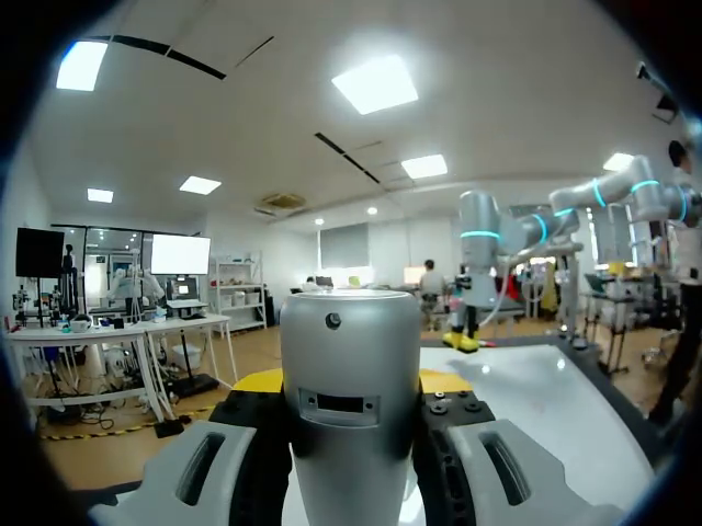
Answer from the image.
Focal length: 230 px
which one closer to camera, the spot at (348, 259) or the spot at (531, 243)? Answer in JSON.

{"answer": "spot at (531, 243)"}

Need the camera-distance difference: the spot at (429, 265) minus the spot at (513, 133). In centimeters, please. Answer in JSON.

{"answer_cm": 204}

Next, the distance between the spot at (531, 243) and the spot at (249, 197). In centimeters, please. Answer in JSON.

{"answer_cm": 432}

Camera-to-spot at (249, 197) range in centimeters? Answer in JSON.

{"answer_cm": 382}

